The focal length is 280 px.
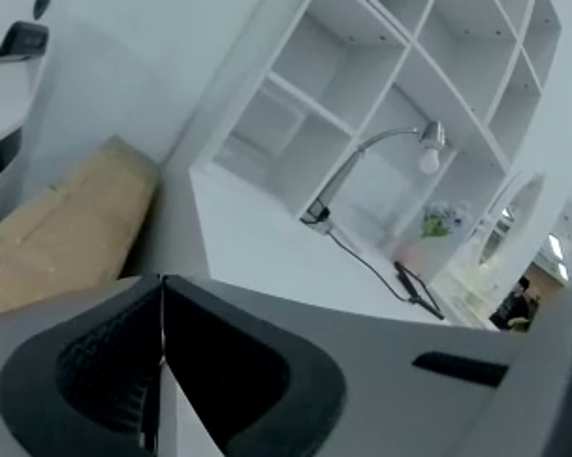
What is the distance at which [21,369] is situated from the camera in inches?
1.76

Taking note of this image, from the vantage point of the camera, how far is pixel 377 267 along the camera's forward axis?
3.042ft

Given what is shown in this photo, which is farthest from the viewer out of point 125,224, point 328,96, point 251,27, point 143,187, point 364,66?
point 328,96

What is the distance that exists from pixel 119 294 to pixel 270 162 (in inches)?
31.98

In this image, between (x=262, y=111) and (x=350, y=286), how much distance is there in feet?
1.645

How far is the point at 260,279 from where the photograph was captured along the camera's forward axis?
400 mm

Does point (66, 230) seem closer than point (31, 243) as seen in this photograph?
No

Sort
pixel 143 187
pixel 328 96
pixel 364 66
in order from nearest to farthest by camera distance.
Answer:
pixel 143 187
pixel 364 66
pixel 328 96

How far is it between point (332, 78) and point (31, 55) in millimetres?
768

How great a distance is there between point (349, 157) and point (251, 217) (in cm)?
39.2

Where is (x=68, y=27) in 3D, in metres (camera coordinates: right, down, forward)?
(-0.522, -0.501, 0.448)

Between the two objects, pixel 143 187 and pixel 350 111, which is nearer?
pixel 143 187

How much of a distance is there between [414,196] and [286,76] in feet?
2.477

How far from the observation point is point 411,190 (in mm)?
1195

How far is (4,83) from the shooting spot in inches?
8.92

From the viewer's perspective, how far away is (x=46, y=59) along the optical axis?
0.311 m

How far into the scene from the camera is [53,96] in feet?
1.727

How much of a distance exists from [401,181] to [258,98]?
2.189ft

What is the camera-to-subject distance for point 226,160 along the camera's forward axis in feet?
2.584

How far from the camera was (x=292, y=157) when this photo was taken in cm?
81.4

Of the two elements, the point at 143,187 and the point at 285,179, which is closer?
the point at 143,187

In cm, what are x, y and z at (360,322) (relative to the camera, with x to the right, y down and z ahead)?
(2.3, 2.8, 9.4)

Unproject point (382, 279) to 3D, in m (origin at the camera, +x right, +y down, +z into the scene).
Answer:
(0.263, 0.141, 0.852)
